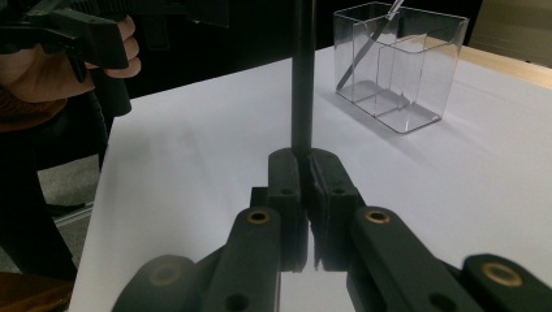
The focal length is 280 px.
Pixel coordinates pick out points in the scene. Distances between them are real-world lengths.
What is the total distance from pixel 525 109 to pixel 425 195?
0.563 ft

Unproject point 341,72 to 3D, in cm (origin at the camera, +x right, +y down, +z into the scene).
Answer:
(8.2, -10.3, 34.4)

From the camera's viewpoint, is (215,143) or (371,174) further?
(215,143)

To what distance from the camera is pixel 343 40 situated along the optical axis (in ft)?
1.039

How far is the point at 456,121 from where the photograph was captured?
0.953 ft

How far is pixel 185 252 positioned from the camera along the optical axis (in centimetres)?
21.6

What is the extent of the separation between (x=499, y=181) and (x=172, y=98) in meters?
0.427

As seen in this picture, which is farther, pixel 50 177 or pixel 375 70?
pixel 50 177

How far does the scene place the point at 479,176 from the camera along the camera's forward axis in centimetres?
23.0

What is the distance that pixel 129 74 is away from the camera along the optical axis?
0.765 ft

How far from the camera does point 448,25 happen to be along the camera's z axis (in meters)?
0.250

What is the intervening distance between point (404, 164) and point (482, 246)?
90 millimetres

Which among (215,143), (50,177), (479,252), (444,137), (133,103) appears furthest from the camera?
(50,177)

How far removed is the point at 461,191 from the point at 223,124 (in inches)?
10.35

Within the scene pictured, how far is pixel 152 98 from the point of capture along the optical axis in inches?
18.30

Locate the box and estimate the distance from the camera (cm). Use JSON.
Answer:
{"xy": [397, 64], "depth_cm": 25.5}

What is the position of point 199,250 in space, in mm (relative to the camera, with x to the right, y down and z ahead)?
(-57, 72, 216)

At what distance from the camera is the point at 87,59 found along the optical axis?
139 millimetres
